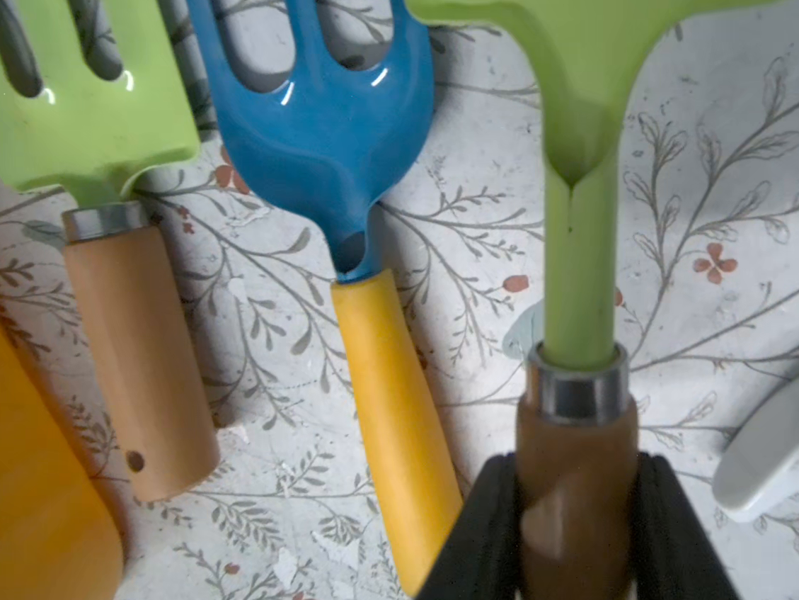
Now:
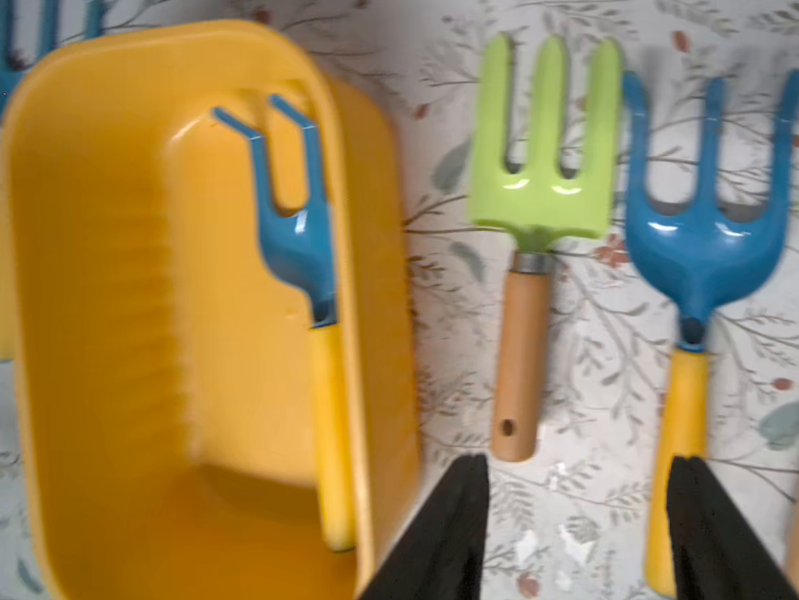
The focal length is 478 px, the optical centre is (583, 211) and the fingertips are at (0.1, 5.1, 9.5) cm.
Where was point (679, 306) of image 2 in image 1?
[322, 222]
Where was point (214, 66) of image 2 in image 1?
out of view
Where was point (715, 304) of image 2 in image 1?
[373, 203]
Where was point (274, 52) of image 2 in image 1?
out of view
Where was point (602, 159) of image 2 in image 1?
[152, 34]
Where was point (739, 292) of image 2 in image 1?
[394, 175]
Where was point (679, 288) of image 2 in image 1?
[319, 195]
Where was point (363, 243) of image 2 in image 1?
out of view
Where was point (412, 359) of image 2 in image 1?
[43, 394]
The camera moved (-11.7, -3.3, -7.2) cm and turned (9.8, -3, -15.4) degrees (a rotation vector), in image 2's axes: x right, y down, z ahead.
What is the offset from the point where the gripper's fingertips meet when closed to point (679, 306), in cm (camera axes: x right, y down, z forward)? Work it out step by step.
Match in image 1: (322, 222)
Lens distortion: small
Without the rotation = (322, 222) rotated by (-9.8, 3, 15.4) degrees = (347, 237)
Parallax in x = 347 - 679 = -332 px
Pixels from centre = 347 - 583 = -236 px
Depth = (focal length · move right - pixels from centre · move ahead) / parallax = (478 · (-11.7) - (-236) · (-7.2)) / (-332) = (-5592.6 - 1699.2) / (-332) = -7291.8 / (-332) = 22.0 cm
Right of the camera ≈ 4.4 cm
Down from the camera ≈ 4.1 cm
From the fingertips = (right, down, depth) - fingertips = (4.4, 4.1, 22.0) - (0.1, 5.1, 9.5) = (4.3, -1.0, 12.5) cm
Would closing now pinch that exact spot? no
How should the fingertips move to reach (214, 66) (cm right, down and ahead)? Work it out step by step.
Match in image 1: out of view, so can't triangulate
Depth by eye ≈ 22.6 cm
Right of the camera ≈ -17.5 cm
Down from the camera ≈ -6.4 cm
From the fingertips = (right, down, depth) - fingertips = (-17.5, -6.4, 22.6) - (0.1, 5.1, 9.5) = (-17.6, -11.5, 13.1) cm
Would closing now pinch that exact spot? no
